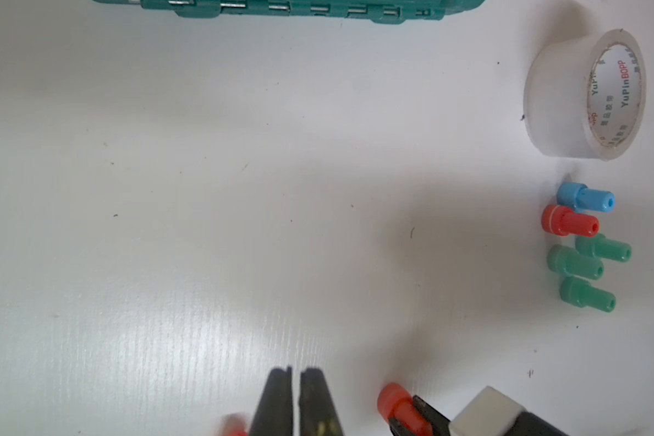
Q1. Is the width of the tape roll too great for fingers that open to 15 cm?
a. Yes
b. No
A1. b

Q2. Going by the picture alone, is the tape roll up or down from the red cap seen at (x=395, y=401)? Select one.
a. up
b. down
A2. a

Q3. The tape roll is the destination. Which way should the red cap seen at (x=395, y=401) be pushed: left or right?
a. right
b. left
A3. a

